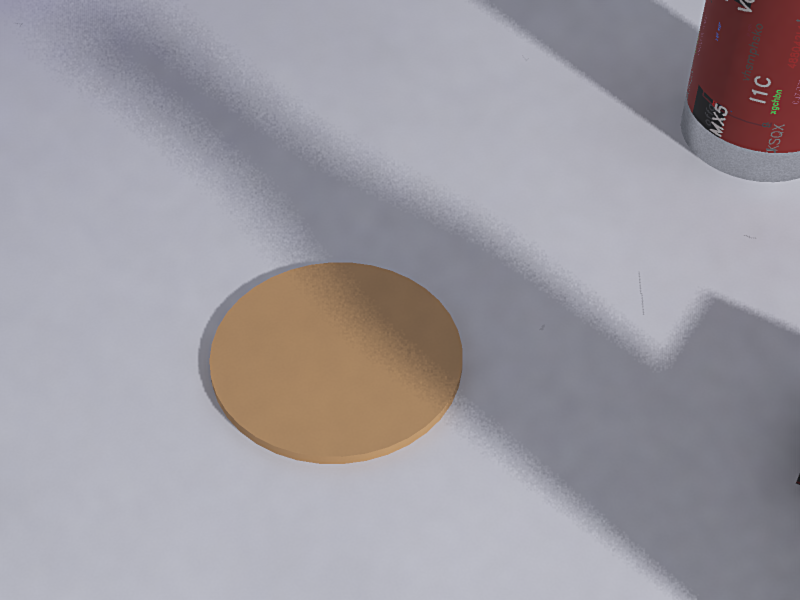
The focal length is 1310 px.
Operator: Say the depth of the coaster at pixel (336, 363). In centimetres, please. Roughly is fine. Write numbers in words.
Robot: Forty-four centimetres.
Operator: Distance from the coaster at pixel (336, 363) to point (698, 62)? In centimetres, please. Roughly is fine. Write numbers in words.
Robot: Eighteen centimetres.
Operator: Based on this photo, what's the distance between point (305, 454) and point (343, 287)? In centimetres, please. Roughly is fine. Write numbers in words.
Robot: Seven centimetres.
Operator: Tell me the distance from the viewpoint to point (388, 429). In centimetres, please. Roughly is fine. Write numbers in words.
Robot: Forty-two centimetres.
Operator: Tell me the distance from the viewpoint to point (110, 351). In centimetres, please. Roughly is fine. Write numbers in words.
Robot: Forty-five centimetres.
